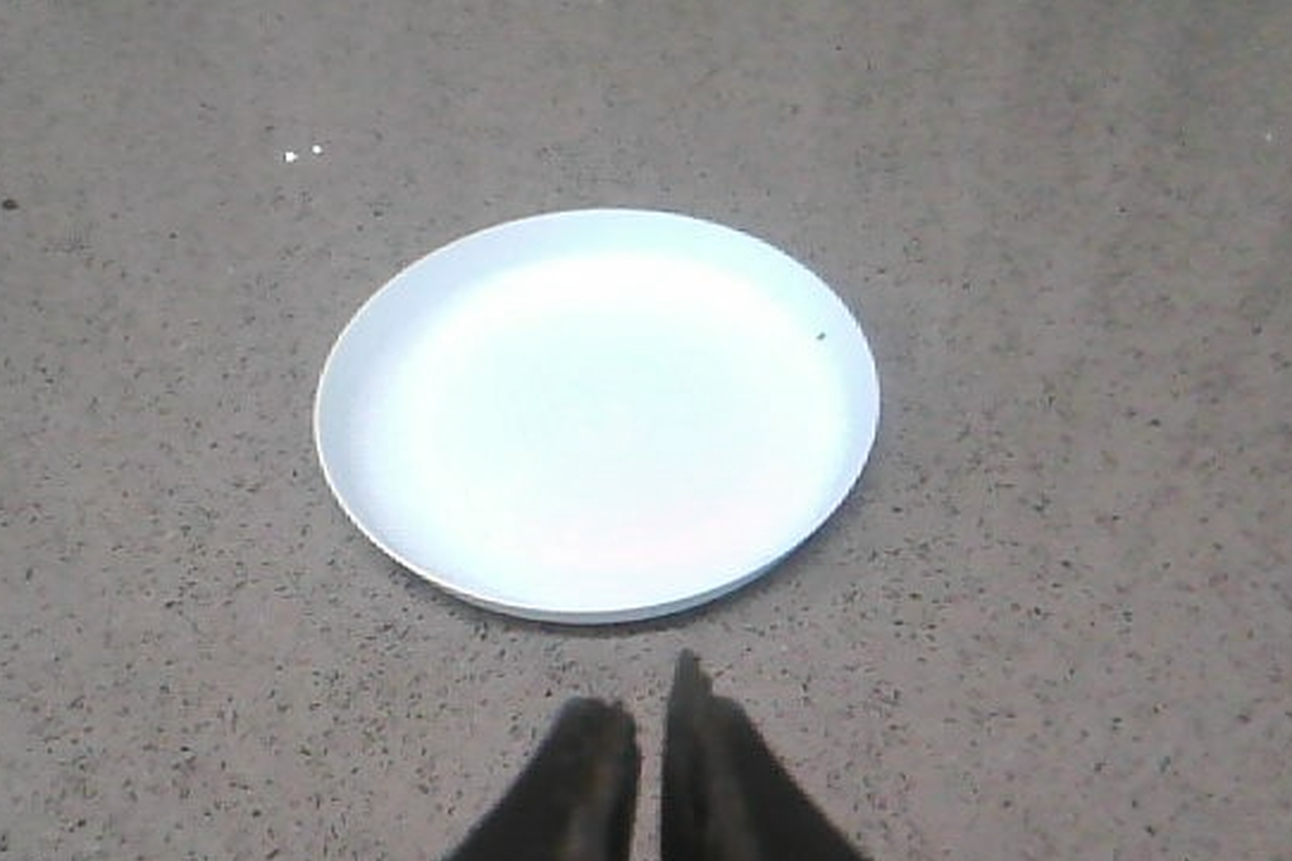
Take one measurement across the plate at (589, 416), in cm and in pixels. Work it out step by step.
True size ≈ 18.2 cm
Edge pixels: (315, 416), (876, 416)
Size in the image = 876 - 315 = 561 px
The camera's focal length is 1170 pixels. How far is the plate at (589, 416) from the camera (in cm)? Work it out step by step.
Depth = focal length × true size / size in the image = 1170 × 18.2 / 561 = 38.0 cm
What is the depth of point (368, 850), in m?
0.307
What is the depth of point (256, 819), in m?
0.313
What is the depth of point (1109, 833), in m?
0.305
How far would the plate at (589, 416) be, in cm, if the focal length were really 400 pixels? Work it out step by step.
Depth = focal length × true size / size in the image = 400 × 18.2 / 561 = 13.0 cm
